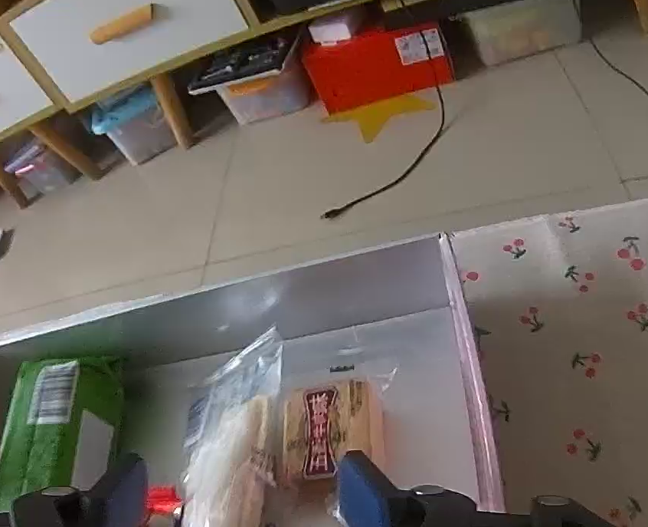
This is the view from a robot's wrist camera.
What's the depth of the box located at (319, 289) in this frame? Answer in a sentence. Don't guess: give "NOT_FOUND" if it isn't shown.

The box located at (319, 289) appears at a camera distance of 23.9 cm.

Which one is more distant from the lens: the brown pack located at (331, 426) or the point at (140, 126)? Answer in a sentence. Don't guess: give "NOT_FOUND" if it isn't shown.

For the brown pack located at (331, 426) versus the point at (140, 126), the deeper object is the point at (140, 126).

